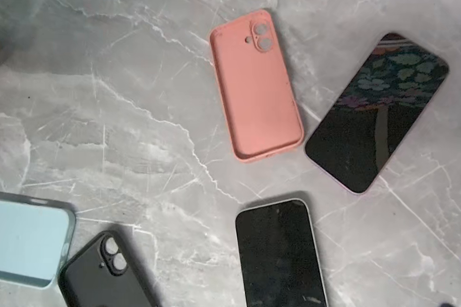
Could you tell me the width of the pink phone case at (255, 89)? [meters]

0.073 m

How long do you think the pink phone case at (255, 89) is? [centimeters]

15.2 cm

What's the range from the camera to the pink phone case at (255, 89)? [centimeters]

33.9 cm

